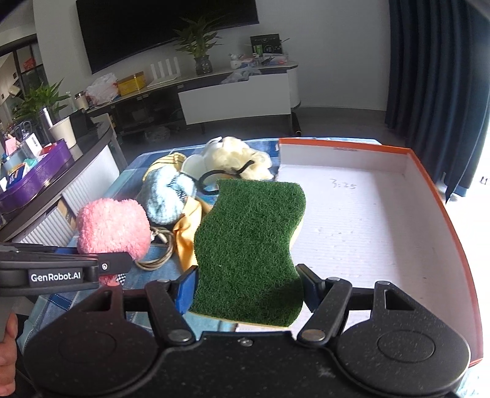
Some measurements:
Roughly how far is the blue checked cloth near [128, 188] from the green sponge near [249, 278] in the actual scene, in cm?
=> 38.7 cm.
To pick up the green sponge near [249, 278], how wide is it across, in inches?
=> 2.2 in.
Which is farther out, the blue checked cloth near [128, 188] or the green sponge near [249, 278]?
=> The blue checked cloth.
